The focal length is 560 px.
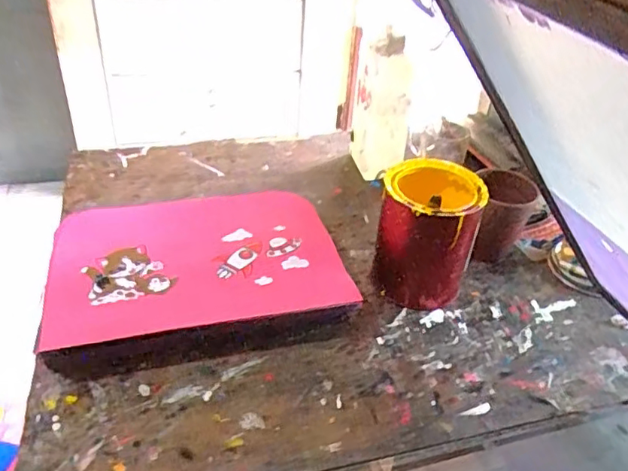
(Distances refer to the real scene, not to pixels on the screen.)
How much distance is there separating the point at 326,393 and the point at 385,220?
196 mm

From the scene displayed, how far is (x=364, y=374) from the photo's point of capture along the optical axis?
567mm

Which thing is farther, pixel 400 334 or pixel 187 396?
pixel 400 334

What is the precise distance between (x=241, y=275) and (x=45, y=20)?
33.06 inches

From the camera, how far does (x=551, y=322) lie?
2.067 feet

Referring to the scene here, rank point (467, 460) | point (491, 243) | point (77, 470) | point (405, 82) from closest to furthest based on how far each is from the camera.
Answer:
point (77, 470) → point (491, 243) → point (405, 82) → point (467, 460)

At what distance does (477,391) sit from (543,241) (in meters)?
0.282

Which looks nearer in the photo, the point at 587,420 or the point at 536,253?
the point at 587,420

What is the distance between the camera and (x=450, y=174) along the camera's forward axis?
63.0cm

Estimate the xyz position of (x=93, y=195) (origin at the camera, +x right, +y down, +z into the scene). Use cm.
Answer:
(-29.9, -5.4, 77.9)

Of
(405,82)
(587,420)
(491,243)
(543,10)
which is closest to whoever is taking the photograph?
(543,10)

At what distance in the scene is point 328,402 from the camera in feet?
1.761

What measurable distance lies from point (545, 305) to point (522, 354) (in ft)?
0.294

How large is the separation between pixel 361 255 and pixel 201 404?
28.0cm

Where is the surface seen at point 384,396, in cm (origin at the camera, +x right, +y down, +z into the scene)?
(6.9, 15.6, 54.7)

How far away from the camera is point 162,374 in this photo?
1.817 ft

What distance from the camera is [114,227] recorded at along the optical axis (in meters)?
0.643

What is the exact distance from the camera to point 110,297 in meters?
0.562

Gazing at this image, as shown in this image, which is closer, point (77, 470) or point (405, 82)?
point (77, 470)

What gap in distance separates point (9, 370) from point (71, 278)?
48.99 inches

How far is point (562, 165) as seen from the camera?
1.152ft

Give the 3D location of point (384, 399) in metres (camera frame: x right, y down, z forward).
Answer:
(0.069, 0.158, 0.543)

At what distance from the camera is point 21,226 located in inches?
59.15
